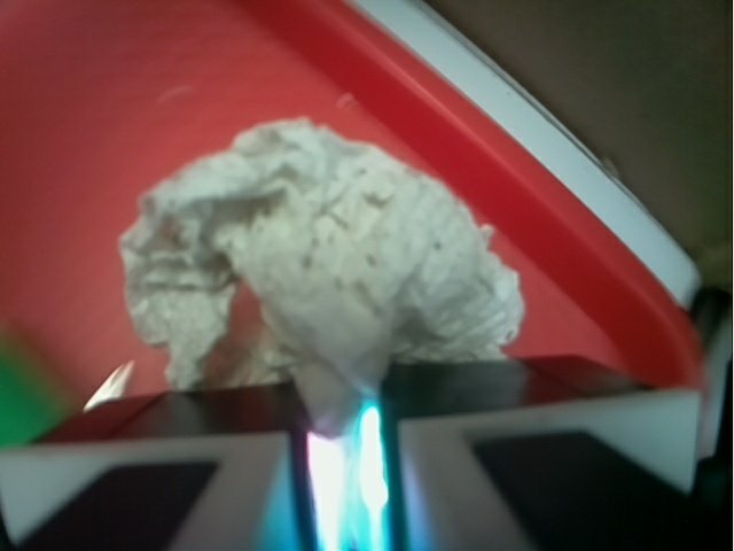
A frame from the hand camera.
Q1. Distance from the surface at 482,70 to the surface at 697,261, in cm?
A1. 11.1 centimeters

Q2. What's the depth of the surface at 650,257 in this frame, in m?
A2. 0.134 meters

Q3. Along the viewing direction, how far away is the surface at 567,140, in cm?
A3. 13.4 centimeters

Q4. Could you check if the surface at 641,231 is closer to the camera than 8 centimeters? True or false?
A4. false

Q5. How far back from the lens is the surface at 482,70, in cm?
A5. 13.2 centimeters

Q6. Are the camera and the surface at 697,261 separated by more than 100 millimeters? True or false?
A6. true

